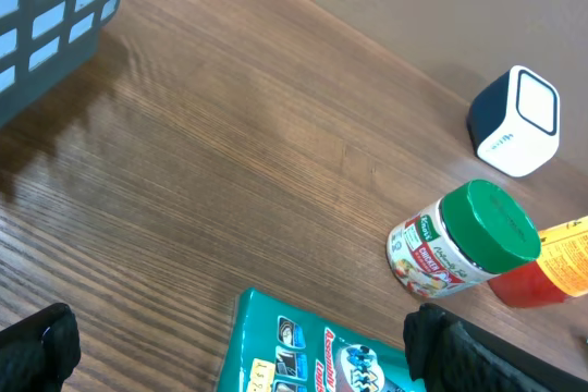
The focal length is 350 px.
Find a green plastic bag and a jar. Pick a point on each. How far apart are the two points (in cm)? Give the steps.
Green plastic bag: pixel (295, 353), depth ≈ 19.9 cm
Jar: pixel (467, 240), depth ≈ 23.8 cm
Difference across the image ≈ 13.6 cm
Depth difference = 23.8 − 19.9 = 3.9 cm
Straight-line distance = √(difference across the image² + depth difference²) = √(13.6² + 3.9²) = 14.1 cm
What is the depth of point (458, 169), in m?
0.44
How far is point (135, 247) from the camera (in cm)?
21.6
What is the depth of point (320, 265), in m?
0.27
